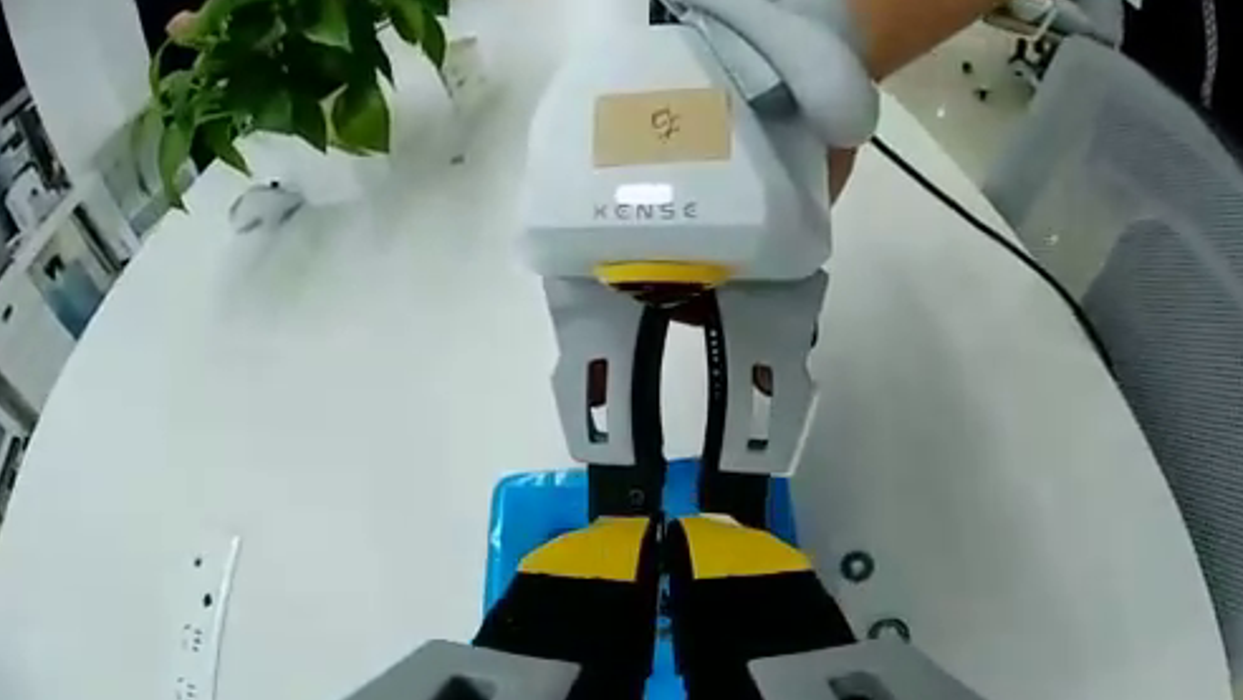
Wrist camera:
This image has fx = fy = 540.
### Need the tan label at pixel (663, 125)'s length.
Probably 2.5 cm.

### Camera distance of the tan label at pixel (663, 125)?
Roughly 9.5 cm.

